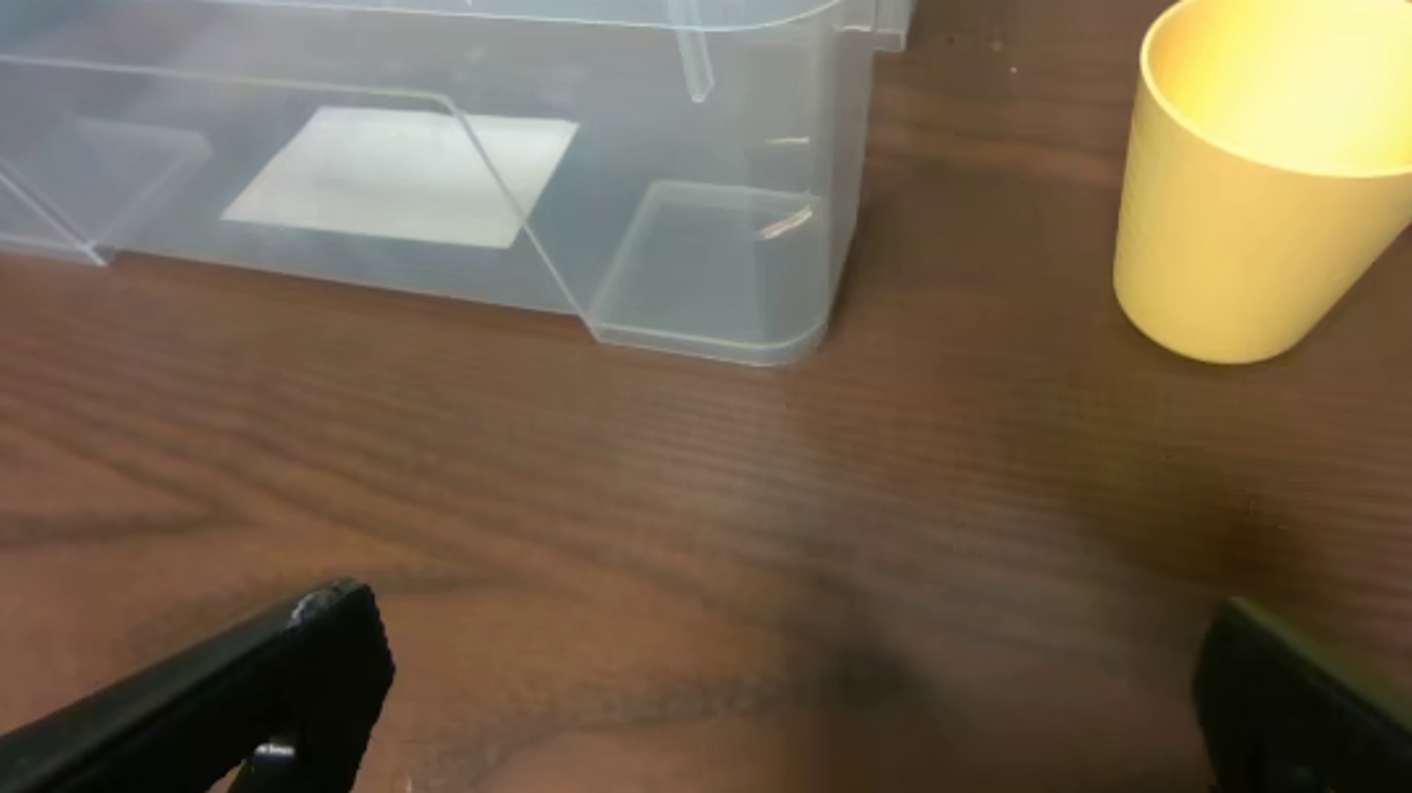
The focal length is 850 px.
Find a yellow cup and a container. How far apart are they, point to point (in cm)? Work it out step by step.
Yellow cup: pixel (1319, 103), depth ≈ 22.5 cm
Container: pixel (480, 92), depth ≈ 18.6 cm
Difference in the image plane ≈ 21.0 cm
Depth difference = 22.5 − 18.6 = 3.9 cm
Straight-line distance = √(difference in the image plane² + depth difference²) = √(21.0² + 3.9²) = 21.4 cm
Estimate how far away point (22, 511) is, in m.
0.250
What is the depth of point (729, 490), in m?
0.234
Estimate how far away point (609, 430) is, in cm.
25.0
